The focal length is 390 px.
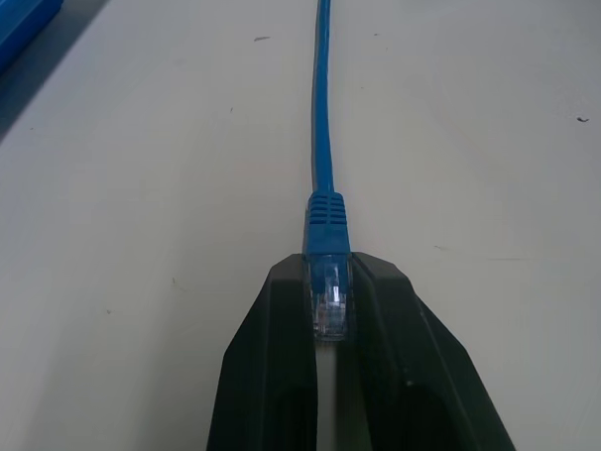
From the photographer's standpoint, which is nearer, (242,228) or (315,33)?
(242,228)

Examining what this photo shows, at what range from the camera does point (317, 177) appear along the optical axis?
115 mm

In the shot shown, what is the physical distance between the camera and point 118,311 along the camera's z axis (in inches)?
3.88

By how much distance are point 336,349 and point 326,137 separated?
6.5 centimetres

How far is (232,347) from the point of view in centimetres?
6.7

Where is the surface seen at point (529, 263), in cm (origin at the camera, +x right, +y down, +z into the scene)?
(6.2, 1.0, 10.5)

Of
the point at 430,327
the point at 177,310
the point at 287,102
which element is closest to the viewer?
the point at 430,327

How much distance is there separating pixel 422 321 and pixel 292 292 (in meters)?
0.024

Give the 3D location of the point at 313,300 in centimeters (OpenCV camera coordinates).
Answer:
(0.3, 1.6, 8.5)

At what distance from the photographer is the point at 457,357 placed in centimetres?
6.4

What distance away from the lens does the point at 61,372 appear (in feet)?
0.297

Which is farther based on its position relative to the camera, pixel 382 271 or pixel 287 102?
pixel 287 102

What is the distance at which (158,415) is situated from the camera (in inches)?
3.36

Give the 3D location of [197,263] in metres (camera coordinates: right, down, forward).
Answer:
(-0.028, 0.010, 0.106)

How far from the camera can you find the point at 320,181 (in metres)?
0.113

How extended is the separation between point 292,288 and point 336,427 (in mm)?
32

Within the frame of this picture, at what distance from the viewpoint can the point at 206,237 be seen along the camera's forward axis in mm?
110

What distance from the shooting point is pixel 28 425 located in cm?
8.4

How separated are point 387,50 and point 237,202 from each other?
0.089 meters

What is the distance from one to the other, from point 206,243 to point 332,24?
0.112 meters

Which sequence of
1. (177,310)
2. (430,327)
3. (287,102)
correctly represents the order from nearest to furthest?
(430,327) < (177,310) < (287,102)

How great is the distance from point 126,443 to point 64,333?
32mm

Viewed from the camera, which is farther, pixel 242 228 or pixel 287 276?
pixel 242 228
